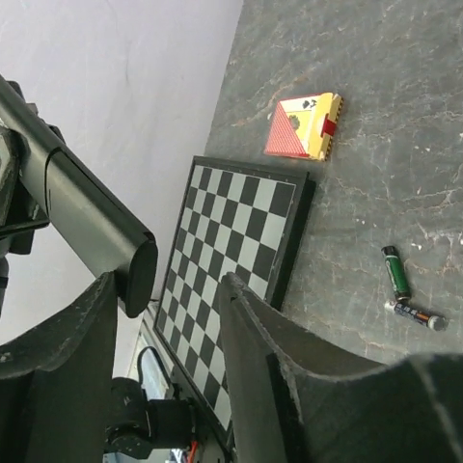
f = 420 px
Along the tool axis, the dark battery at x=433, y=322 sits beyond the tool tip by 4.8 cm.
From the look of it, the green battery at x=391, y=253 is 32.0 cm from the camera.
The green battery at x=391, y=253 is positioned to the gripper's right.
The side-to-side move that centers the gripper on the dark battery at x=433, y=322 is 17.6 cm right.
